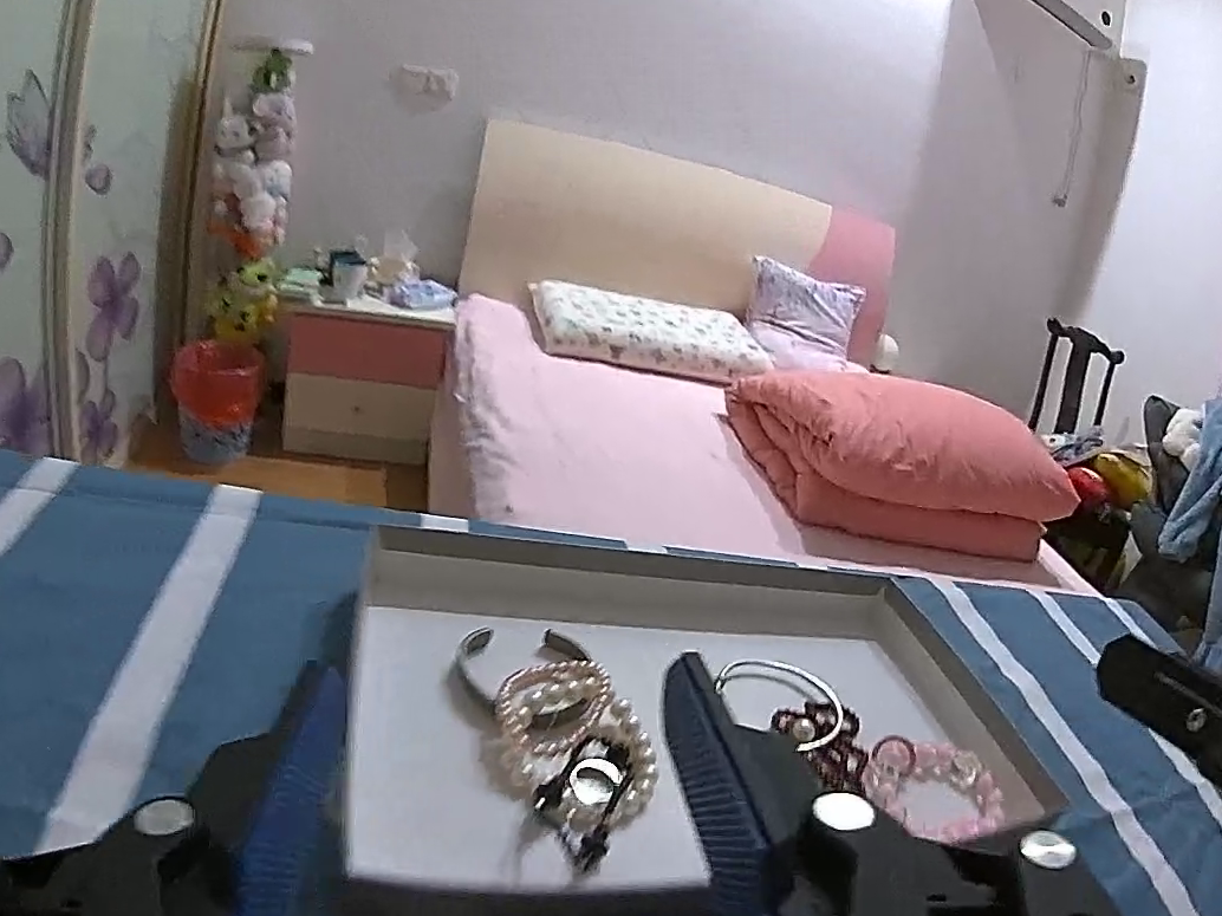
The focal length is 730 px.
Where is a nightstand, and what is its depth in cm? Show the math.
Location: (364, 363)
Endpoints: (350, 459), (370, 299)
Span in pixels = sqrt((370 - 350)^2 + (459 - 299)^2) = 161 px
Physical span: about 46.2 cm
Depth = focal length * physical span / span in pixels = 730 * 46.2 / 161 = 209.5 cm
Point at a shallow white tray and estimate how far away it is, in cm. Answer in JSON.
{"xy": [430, 833], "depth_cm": 24.4}
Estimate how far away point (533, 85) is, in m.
1.97
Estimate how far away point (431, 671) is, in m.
0.32
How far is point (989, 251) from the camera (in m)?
2.30
